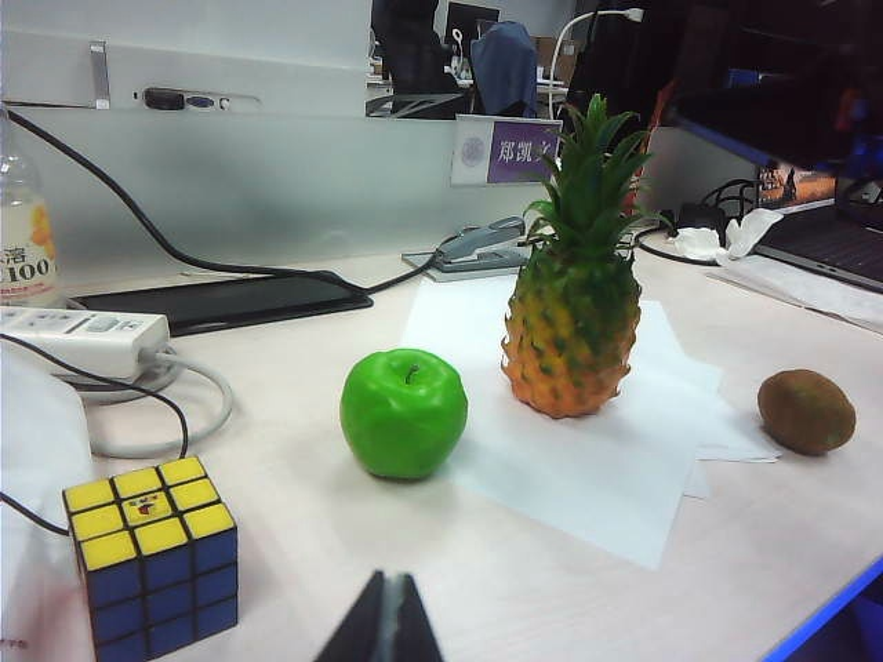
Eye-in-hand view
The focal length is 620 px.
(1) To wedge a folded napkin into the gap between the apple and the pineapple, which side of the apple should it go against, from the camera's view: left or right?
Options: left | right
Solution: right
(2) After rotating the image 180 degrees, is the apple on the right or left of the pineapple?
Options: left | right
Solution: right
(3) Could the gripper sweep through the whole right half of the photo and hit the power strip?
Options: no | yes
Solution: no
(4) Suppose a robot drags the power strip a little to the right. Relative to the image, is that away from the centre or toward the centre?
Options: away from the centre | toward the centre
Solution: toward the centre
